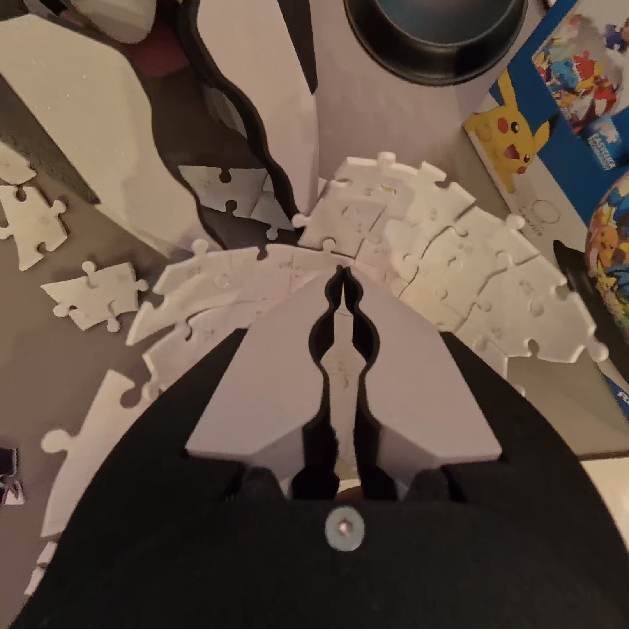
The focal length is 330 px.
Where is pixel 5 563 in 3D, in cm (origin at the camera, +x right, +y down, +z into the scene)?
(-14.7, 11.9, 18.0)

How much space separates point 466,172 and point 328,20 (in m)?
0.101

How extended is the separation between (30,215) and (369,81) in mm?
175

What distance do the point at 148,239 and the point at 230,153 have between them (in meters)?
0.074

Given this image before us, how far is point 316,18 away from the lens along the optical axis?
157mm

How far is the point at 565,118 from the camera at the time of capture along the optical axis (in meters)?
0.101

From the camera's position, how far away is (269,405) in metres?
0.075

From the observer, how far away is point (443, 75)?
0.495 feet

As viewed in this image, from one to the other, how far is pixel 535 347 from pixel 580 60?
0.091m

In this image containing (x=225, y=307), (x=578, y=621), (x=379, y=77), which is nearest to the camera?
(x=578, y=621)

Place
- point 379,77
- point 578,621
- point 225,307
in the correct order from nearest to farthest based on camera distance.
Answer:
point 578,621 → point 225,307 → point 379,77

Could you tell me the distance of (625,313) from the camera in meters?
0.122

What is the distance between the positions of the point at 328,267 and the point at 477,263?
0.063m

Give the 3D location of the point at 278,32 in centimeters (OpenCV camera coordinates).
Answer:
(-1.0, -8.7, 9.9)

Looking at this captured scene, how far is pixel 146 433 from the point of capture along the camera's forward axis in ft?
0.235

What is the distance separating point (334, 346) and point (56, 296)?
0.133m

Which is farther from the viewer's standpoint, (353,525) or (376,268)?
(376,268)

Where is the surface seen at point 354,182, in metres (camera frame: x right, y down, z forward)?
(0.015, -0.048, 0.117)

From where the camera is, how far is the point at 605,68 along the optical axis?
8.3 cm

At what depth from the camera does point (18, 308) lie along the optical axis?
17.3 cm

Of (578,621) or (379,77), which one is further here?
(379,77)

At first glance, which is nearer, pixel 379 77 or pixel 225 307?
pixel 225 307

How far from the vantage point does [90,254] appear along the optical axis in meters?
0.170
